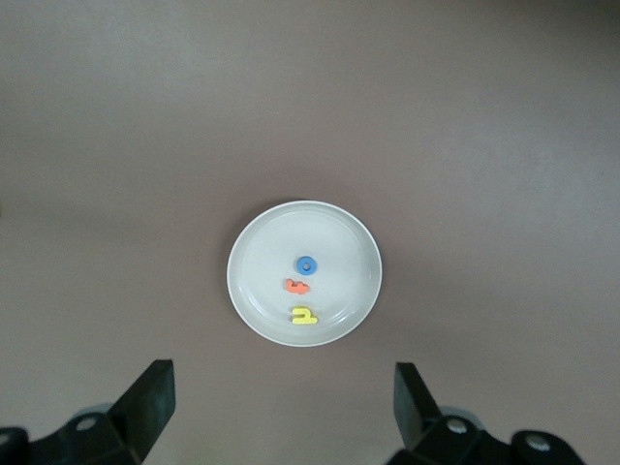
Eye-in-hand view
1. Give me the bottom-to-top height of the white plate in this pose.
1.8 cm
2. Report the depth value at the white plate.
49.4 cm
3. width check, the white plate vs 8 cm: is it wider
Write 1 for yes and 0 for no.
1
